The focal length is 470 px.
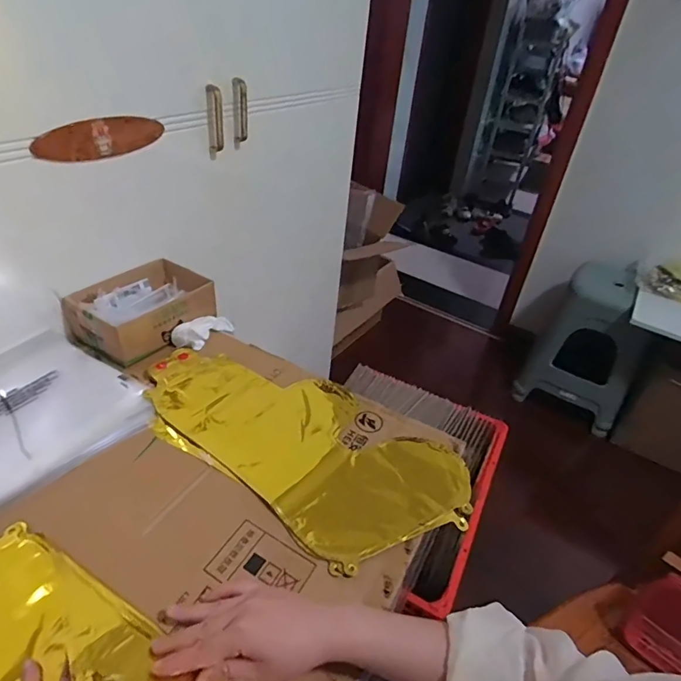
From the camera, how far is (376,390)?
1.08m

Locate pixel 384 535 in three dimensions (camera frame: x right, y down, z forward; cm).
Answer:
(4.9, 21.6, 51.4)

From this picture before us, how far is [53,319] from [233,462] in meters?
0.40

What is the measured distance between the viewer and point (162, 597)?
1.414 feet

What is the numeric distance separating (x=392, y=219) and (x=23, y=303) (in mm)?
1351

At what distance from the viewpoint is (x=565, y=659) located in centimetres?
38.7

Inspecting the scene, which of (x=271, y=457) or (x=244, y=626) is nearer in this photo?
(x=244, y=626)

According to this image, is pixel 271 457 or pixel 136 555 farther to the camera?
pixel 271 457

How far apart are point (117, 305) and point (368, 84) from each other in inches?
88.61

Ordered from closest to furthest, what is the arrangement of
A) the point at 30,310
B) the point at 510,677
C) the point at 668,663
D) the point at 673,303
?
the point at 510,677, the point at 30,310, the point at 668,663, the point at 673,303

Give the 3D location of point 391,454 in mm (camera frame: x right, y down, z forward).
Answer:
(65, 145, 594)

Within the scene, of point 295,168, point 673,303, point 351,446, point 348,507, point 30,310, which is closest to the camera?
point 348,507

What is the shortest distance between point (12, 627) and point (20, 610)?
0.043 ft

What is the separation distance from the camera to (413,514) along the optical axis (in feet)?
1.76

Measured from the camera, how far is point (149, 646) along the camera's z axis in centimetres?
38.8

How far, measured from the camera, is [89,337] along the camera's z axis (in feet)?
2.34

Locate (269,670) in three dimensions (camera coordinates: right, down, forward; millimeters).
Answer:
(-56, 260, 367)

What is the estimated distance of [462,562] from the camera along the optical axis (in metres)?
0.76

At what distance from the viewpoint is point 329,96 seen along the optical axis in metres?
1.20

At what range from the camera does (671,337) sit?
1.63 meters

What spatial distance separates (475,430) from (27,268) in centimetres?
88.7

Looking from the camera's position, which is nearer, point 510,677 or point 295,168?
point 510,677

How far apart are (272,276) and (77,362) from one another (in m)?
0.84
